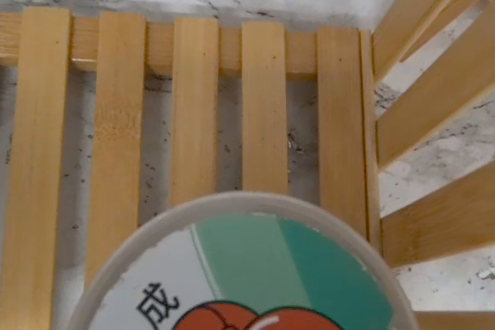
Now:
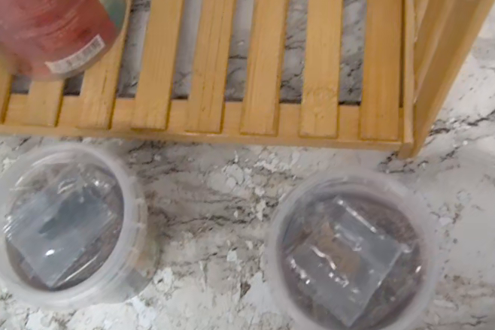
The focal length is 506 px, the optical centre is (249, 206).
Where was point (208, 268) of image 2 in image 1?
out of view
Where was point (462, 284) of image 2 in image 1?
out of view
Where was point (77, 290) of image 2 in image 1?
out of view
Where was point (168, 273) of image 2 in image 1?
out of view
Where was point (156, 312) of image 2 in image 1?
out of view
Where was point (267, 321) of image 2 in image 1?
out of view
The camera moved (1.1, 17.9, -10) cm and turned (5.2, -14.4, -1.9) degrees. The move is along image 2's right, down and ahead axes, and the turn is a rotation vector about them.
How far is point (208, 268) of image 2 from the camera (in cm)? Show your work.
Match in image 1: out of view, so can't triangulate
Estimated depth ~ 27.1 cm
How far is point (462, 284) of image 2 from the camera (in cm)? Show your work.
Match in image 1: out of view, so can't triangulate
Estimated depth ~ 25.7 cm
